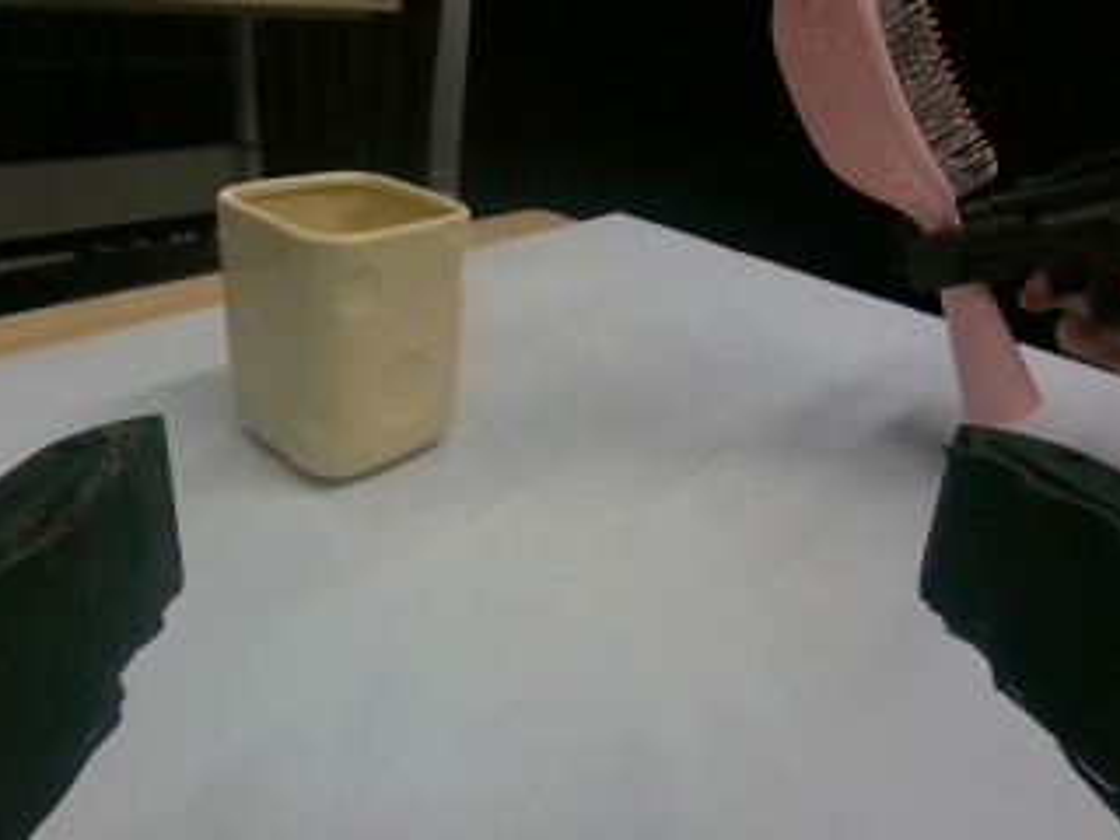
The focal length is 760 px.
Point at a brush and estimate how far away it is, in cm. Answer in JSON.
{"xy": [887, 106], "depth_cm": 27.9}
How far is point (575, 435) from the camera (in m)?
0.379
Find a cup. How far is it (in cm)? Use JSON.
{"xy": [341, 316], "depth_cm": 27.9}
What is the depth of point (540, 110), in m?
1.423
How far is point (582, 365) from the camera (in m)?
0.447
